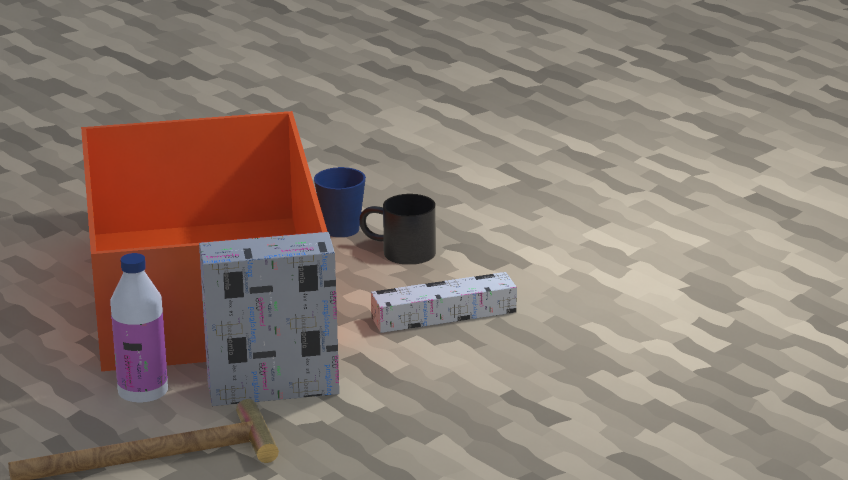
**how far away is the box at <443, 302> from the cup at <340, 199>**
29 centimetres

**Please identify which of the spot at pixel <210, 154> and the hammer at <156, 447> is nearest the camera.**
the hammer at <156, 447>

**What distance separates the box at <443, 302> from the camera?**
297 centimetres

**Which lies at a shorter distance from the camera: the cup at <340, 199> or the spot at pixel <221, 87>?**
the cup at <340, 199>

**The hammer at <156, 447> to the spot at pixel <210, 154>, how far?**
64 centimetres

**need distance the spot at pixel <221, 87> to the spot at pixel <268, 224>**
53 centimetres

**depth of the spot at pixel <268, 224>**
325 centimetres

